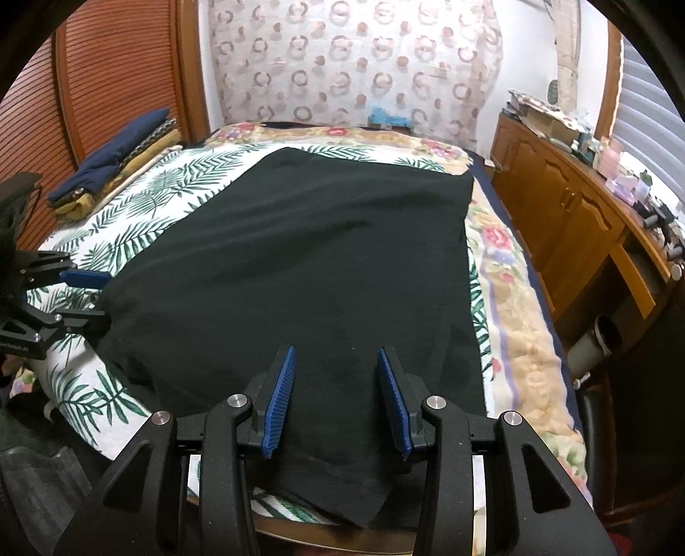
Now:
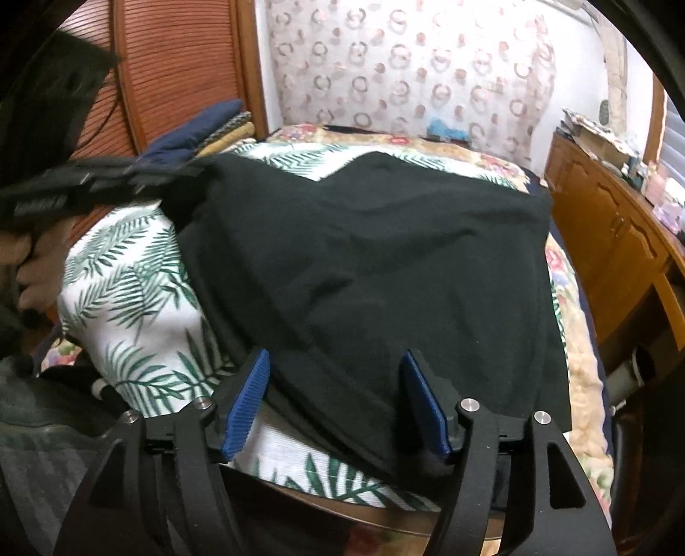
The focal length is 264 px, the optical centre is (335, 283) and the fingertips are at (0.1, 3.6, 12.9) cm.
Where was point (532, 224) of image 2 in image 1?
[440, 206]
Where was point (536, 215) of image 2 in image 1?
[446, 196]
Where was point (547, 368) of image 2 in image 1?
[450, 362]
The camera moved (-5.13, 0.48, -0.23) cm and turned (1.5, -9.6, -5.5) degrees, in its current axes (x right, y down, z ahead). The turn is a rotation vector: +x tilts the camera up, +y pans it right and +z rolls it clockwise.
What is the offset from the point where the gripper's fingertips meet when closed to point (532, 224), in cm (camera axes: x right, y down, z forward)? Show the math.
Match in image 1: (440, 206)
Lens distortion: too large to triangulate
Depth by eye: about 20.1 cm
Right of the camera: about 19.4 cm
Down from the camera: about -5.8 cm
From the fingertips = (right, down, depth) - fingertips = (19.4, -5.8, 20.1) - (0.1, 3.6, 12.9) = (19.3, -9.4, 7.2) cm
Between the fingers? no
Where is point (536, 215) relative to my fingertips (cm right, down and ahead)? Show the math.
Match in image 1: (446, 196)
Lens distortion: too large to triangulate
Depth by eye: about 20.3 cm
Right of the camera: about 20.4 cm
Down from the camera: about -6.9 cm
From the fingertips = (right, down, depth) - fingertips = (20.4, -6.9, 20.3) - (0.1, 3.6, 12.9) = (20.3, -10.5, 7.4) cm
Between the fingers? no
